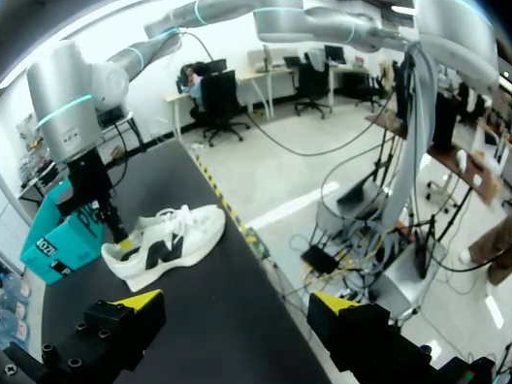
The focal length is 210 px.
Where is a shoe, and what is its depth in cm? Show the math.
Pixel: (176, 239)
Opposite edges: (155, 216), (177, 266)
Span in pixels = sqrt((177 - 155)**2 + (266 - 216)**2) = 55 px
Real span ~ 11.7 cm
Distance = focal length * real span / span in pixels = 210 * 11.7 / 55 = 44.7 cm
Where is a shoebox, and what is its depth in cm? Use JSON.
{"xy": [66, 237], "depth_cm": 41.1}
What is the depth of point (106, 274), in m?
0.453
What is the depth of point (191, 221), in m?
0.431
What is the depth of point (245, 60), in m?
2.693
